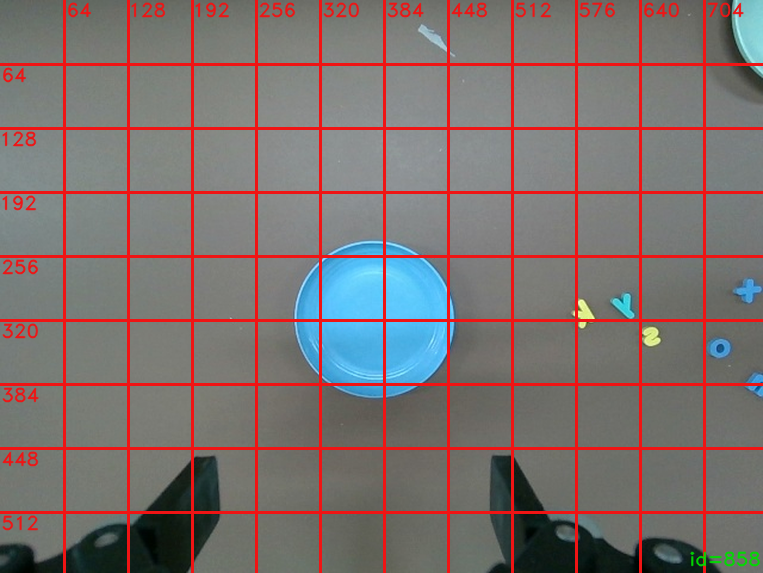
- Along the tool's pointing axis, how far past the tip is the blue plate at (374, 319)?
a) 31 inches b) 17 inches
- b)
